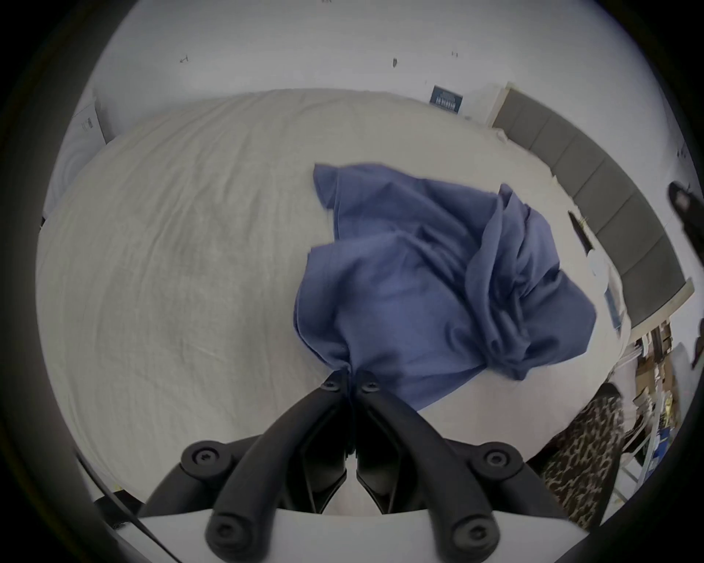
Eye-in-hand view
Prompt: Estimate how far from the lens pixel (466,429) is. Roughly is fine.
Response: Approximately 0.13 meters

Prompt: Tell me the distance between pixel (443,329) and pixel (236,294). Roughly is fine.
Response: Approximately 0.17 meters

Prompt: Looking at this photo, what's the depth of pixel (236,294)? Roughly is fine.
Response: Approximately 0.15 meters

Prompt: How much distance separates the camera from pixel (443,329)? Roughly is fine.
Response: Approximately 0.16 meters

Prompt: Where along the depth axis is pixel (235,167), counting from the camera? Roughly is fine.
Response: Approximately 0.22 meters

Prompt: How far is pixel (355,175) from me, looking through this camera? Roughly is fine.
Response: Approximately 0.20 meters

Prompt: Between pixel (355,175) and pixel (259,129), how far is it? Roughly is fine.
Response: Approximately 0.26 meters

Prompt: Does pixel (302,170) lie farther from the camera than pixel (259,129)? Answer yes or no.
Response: No

